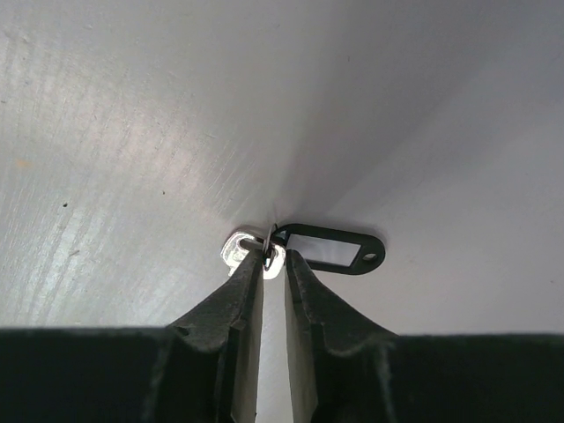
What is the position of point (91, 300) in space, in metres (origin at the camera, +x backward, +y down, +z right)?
(-0.165, 0.039, -0.084)

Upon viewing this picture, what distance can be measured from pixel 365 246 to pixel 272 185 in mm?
47

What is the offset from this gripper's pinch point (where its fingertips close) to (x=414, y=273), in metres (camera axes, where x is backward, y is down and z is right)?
(-0.017, 0.010, 0.062)

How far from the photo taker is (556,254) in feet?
0.540

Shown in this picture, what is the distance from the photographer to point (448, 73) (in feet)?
0.379

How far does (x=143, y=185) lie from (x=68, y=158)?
0.025 meters

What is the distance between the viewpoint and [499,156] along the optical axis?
0.134 m

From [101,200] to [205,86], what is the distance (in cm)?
5.8

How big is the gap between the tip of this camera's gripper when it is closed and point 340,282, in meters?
0.037

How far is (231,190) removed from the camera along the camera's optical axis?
0.136m

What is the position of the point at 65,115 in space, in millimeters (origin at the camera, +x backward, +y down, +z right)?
(-116, -30, -67)

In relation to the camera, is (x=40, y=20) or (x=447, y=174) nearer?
(x=40, y=20)

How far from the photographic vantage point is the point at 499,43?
0.365ft

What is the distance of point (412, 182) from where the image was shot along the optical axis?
13.8 centimetres

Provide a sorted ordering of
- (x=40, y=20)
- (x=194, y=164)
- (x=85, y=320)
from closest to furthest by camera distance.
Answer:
(x=40, y=20) < (x=194, y=164) < (x=85, y=320)

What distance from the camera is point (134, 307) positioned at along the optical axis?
0.170 m

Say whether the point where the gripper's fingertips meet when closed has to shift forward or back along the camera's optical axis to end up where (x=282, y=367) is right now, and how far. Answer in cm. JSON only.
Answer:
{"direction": "forward", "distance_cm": 5.5}

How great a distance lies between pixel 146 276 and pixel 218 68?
0.304 ft

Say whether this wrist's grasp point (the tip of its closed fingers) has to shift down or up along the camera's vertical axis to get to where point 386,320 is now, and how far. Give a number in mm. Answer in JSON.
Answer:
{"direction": "down", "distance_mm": 36}

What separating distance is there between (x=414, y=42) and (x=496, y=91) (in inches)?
1.30

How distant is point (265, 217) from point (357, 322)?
0.072 metres

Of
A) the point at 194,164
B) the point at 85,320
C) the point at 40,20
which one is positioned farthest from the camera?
the point at 85,320

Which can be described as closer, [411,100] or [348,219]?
[411,100]

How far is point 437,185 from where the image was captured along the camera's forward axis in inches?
5.50

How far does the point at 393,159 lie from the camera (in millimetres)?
132

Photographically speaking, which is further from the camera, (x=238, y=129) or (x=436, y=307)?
(x=436, y=307)

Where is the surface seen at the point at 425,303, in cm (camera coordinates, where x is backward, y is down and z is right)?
(-17.9, 4.3, 6.7)
